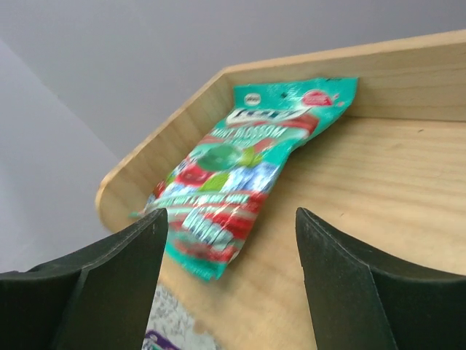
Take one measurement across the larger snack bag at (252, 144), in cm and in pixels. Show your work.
Actual size: about 16.5 cm
Edges: (170, 255), (301, 81)
Apparent size = sqrt((301 - 170)^2 + (255 - 81)^2) = 218 px
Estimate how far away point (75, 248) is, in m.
0.717
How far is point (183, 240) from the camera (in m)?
0.180
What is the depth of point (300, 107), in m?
0.226
